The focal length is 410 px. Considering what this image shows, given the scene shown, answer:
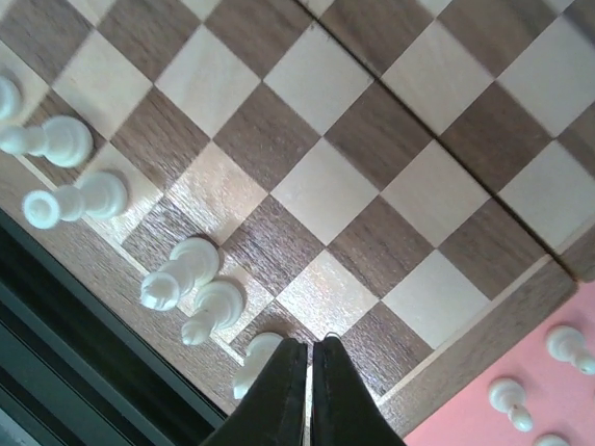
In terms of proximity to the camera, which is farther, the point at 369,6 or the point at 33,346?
the point at 33,346

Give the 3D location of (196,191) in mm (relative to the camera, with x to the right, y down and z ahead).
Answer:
(-40, -12, 163)

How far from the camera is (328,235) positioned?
0.16 metres

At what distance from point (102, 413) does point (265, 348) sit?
11.6cm

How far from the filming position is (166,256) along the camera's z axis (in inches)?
6.64

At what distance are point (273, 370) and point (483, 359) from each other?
0.12 metres

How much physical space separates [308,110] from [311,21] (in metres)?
0.03

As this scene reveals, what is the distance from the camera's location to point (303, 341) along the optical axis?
0.17 m

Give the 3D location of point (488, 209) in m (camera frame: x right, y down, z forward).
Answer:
(0.072, -0.005, 0.151)

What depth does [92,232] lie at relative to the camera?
171 millimetres

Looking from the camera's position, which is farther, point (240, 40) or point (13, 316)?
point (13, 316)

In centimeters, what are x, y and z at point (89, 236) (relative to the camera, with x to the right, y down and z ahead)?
(-8.7, 0.6, 17.2)

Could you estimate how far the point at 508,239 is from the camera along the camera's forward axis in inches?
5.99

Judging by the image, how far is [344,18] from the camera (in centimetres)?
14.4

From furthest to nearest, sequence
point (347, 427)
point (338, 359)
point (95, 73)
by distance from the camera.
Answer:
point (95, 73) → point (338, 359) → point (347, 427)

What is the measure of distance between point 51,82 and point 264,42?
0.09 meters

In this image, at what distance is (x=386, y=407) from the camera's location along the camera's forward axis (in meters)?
0.17

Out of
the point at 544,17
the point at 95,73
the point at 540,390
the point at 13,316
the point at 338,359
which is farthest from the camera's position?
the point at 13,316

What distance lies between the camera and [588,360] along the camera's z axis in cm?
16.0

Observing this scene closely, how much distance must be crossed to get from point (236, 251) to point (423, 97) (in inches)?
3.66

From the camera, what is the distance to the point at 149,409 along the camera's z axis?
0.713 ft

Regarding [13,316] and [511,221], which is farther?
[13,316]
